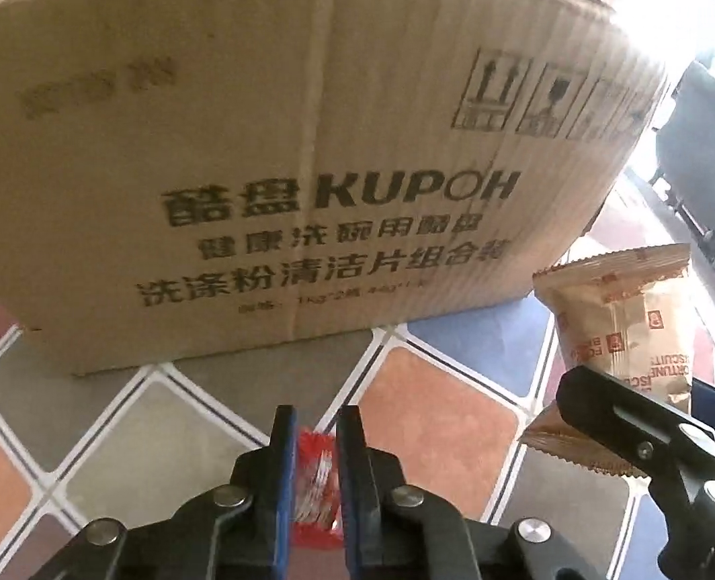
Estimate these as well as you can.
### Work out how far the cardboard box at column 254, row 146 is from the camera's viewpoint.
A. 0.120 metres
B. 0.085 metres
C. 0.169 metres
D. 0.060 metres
B

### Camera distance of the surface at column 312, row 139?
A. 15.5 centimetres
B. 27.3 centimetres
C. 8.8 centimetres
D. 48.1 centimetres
C

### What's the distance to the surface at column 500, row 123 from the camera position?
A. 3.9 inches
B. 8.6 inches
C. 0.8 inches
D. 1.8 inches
A

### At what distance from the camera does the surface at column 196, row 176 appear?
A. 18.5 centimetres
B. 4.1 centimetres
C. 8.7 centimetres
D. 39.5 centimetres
C

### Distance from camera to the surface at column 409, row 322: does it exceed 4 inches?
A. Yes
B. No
A

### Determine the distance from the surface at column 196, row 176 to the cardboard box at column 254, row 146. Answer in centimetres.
1.5 centimetres

